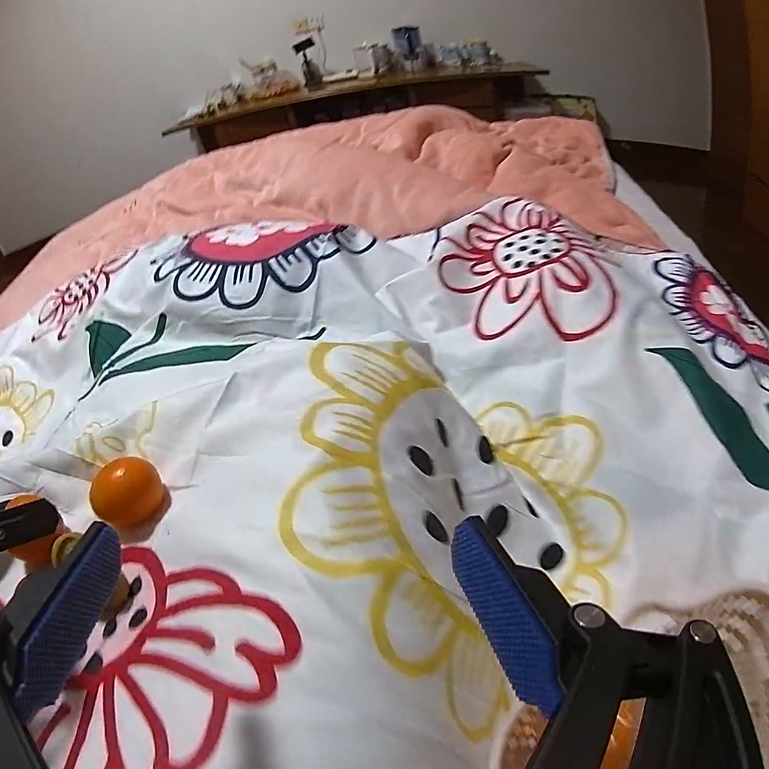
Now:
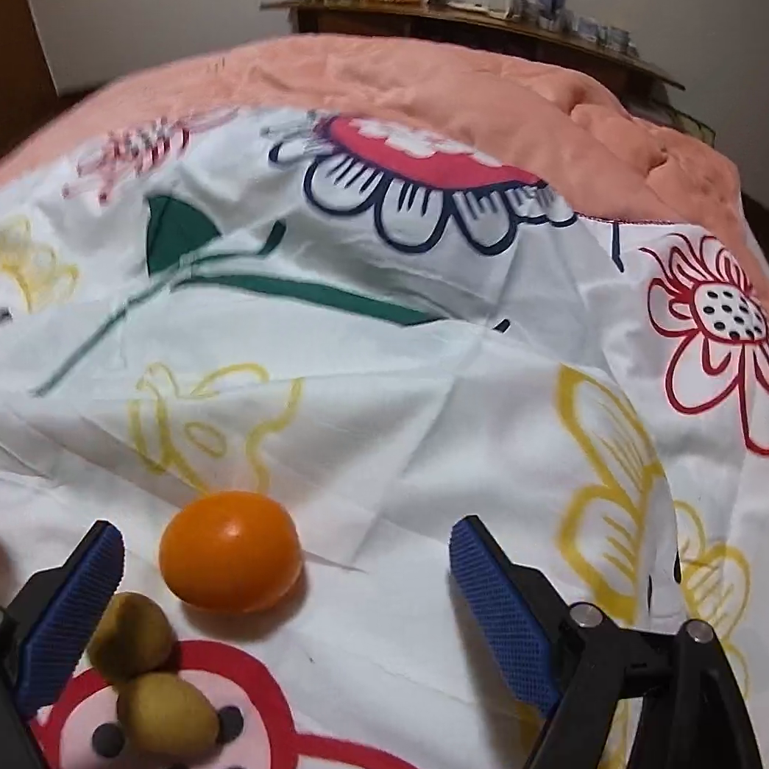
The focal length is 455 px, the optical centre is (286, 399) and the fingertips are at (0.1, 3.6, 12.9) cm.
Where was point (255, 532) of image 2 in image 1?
[131, 471]
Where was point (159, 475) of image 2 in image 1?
[91, 468]
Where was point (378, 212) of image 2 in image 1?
[221, 289]
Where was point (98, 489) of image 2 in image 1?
[62, 487]
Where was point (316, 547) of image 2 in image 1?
[172, 481]
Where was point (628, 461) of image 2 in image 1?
[372, 379]
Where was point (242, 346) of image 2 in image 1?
[137, 399]
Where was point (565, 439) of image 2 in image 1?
[310, 380]
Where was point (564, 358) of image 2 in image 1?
[342, 337]
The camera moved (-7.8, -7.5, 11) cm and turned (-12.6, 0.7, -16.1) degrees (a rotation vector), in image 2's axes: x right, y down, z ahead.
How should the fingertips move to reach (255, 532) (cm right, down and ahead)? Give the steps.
Match in image 1: (131, 471)
Lens distortion: small
Without the rotation = (131, 471) rotated by (12.6, -0.7, 16.1) degrees = (125, 325)
Shift in y = 325 - 532 = -207 px
Pixels from centre = 325 - 399 = -74 px
Depth = (focal length · move down - pixels from centre · move ahead) / shift = (455 · (-7.5) - (-74) · 11) / (-207) = (-3412.5 - (-814)) / (-207) = -2598.5 / (-207) = 12.6 cm
Right of the camera = (x - centre x) · depth / focal length = (255 - 286) · 12.6 / 455 = -0.9 cm
Down from the camera = (y - centre y) · depth / focal length = (532 - 399) · 12.6 / 455 = 3.7 cm
Offset = (right, down, depth) - fingertips = (-0.9, 3.7, 12.6) - (0.1, 3.6, 12.9) = (-1.0, 0.1, -0.3) cm
If I closed now, would that point be between the fingertips? yes
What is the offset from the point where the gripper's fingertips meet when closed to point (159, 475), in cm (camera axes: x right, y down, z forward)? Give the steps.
Match in image 1: (91, 468)
Lens distortion: significant, but it mostly cancels in the depth
Without the rotation = (91, 468) rotated by (12.6, -0.7, 16.1) degrees = (86, 311)
Shift in y = 311 - 475 = -164 px
Pixels from centre = 311 - 399 = -88 px
Depth = (focal length · move down - pixels from centre · move ahead) / shift = (455 · (-7.5) - (-88) · 11) / (-164) = (-3412.5 - (-968)) / (-164) = -2444.5 / (-164) = 14.9 cm
Right of the camera ≈ -4.3 cm
Down from the camera ≈ 2.6 cm
Offset = (right, down, depth) - fingertips = (-4.3, 2.6, 14.9) - (0.1, 3.6, 12.9) = (-4.4, -1.0, 2.0) cm
If I closed now, would that point be between the fingertips? no
